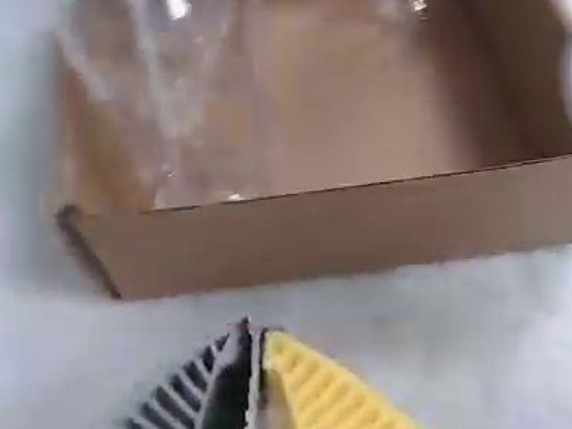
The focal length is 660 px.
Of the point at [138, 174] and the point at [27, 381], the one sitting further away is the point at [138, 174].
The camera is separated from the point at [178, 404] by 4.1 inches.
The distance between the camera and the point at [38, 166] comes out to 10.0 inches.
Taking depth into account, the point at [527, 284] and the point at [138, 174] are 5.4 inches apart.
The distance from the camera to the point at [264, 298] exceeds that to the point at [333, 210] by 1.4 inches.
